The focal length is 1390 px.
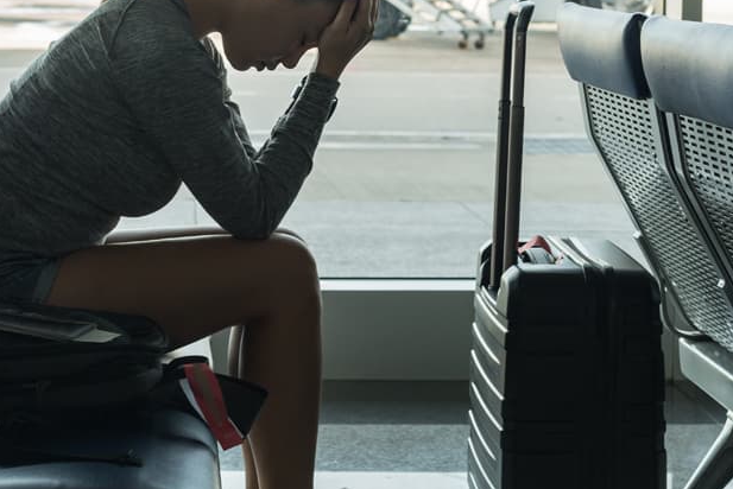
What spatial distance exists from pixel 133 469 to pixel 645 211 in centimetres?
104

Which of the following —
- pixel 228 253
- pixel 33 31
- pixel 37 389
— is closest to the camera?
pixel 37 389

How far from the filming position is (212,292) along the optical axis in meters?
1.92

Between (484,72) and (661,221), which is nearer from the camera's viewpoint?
(661,221)

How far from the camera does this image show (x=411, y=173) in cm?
381

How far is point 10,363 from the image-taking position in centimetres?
165

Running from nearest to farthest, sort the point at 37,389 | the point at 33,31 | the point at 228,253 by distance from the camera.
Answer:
1. the point at 37,389
2. the point at 228,253
3. the point at 33,31

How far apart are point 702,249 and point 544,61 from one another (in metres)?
1.68

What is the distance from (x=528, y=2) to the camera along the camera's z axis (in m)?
2.00

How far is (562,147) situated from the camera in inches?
152

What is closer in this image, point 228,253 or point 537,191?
point 228,253

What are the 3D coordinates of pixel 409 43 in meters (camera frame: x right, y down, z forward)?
(0.11, -0.51, 3.51)

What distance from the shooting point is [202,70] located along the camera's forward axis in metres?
1.82

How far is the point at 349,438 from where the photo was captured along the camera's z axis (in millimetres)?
3103

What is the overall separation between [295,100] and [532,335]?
18.9 inches

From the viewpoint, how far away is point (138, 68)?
181 centimetres

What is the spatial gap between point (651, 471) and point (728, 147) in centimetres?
49

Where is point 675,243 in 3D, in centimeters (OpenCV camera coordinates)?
(48, 0, 219)

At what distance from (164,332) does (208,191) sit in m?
0.20

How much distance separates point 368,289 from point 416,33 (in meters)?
0.65

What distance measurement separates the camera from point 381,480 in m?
2.83

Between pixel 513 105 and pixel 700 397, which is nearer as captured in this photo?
pixel 513 105

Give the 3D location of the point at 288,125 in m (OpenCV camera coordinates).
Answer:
(-0.11, -0.17, 1.98)
